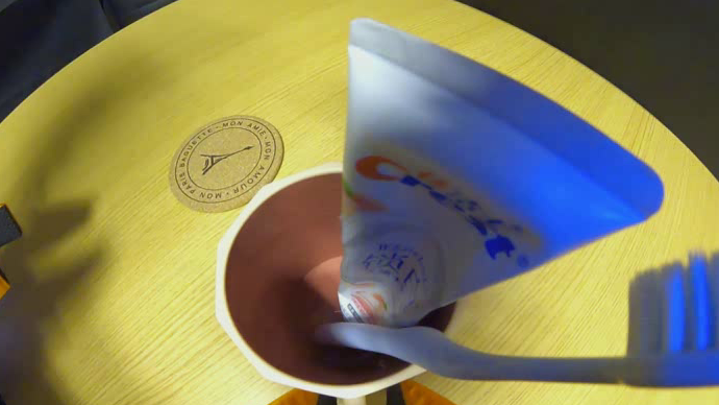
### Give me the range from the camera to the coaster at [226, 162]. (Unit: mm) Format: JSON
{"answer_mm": 233}

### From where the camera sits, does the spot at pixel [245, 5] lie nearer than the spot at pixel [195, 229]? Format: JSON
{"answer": false}

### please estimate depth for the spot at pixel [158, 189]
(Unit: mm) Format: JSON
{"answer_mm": 224}

